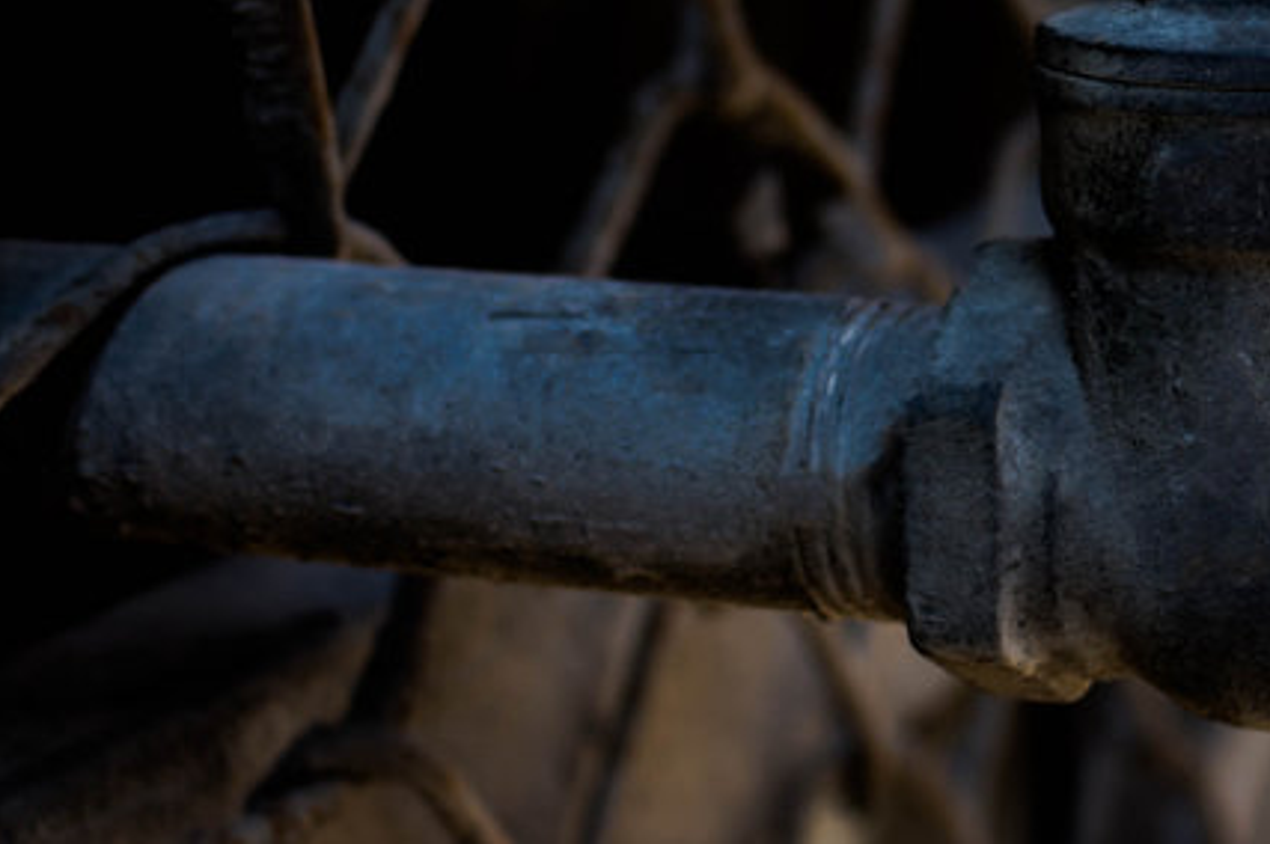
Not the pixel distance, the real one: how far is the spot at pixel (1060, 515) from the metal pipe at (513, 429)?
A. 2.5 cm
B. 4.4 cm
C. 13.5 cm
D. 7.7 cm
B
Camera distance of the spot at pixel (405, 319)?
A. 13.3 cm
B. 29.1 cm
B
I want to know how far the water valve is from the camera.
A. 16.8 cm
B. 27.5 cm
B
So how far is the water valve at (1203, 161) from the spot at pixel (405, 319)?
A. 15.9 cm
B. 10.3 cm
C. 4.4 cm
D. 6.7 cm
D
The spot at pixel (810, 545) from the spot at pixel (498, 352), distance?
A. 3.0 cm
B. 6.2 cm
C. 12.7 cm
A
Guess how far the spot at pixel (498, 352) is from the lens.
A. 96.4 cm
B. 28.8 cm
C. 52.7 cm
B
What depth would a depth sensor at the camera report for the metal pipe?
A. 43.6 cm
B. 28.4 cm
B
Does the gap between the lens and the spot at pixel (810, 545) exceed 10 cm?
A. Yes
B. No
A
